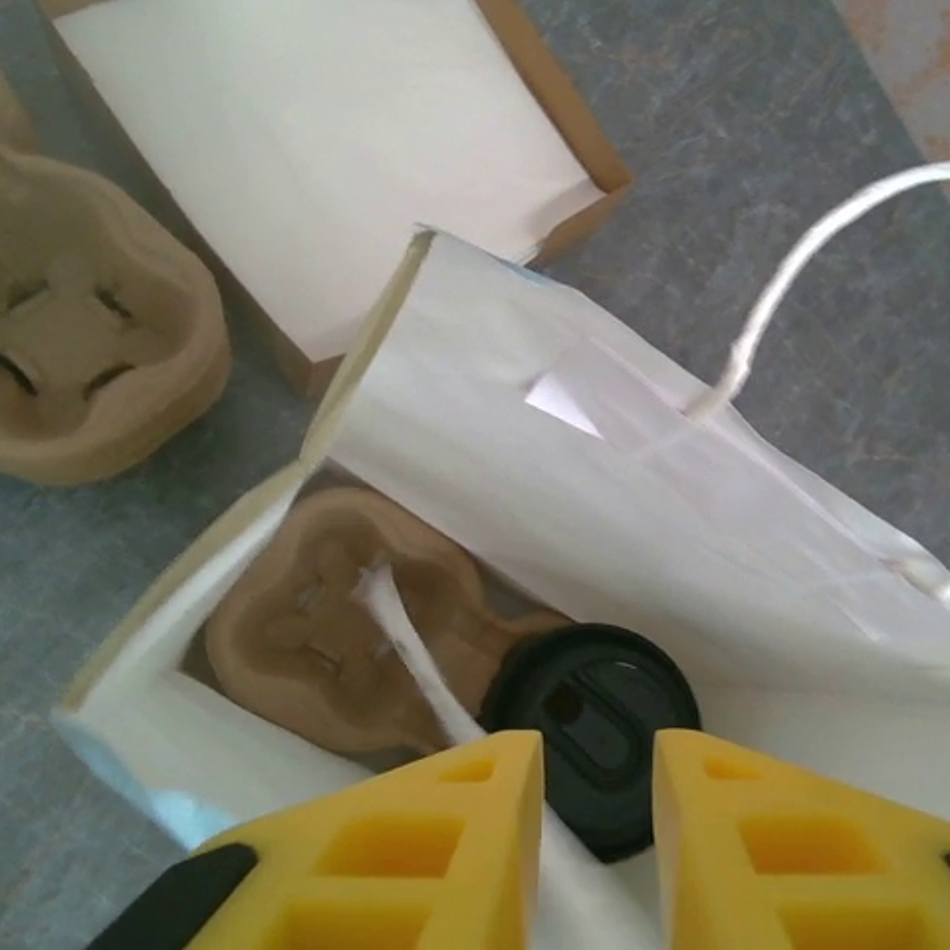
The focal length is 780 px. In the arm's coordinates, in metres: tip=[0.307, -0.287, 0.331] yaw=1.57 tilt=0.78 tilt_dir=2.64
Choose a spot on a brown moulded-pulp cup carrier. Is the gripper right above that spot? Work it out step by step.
Brown moulded-pulp cup carrier: pixel (330, 623)
Spot straight below the gripper: (334, 680)
Offset right in the image ≈ -0.002 m
Offset up in the image ≈ 0.026 m
Image right, in the arm's axes = (cos(yaw), sin(yaw)) = (cos(1.57), sin(1.57)) = (0.001, 1.000)
Image up, in the arm's axes = (-sin(yaw), cos(yaw)) = (-1.000, 0.001)
Move = offset right * image right + offset up * image up = -0.002 * (0.001, 1.000) + 0.026 * (-1.000, 0.001) = (-0.026, -0.002) m
Target = tip + move = (0.307, -0.287) + (-0.026, -0.002) = (0.281, -0.289) m
Distance to move = sqrt((-0.026)^2 + (-0.002)^2) = 0.026 m
Lined up (within 0.02 m)? 0.026 >= 0.02, so no
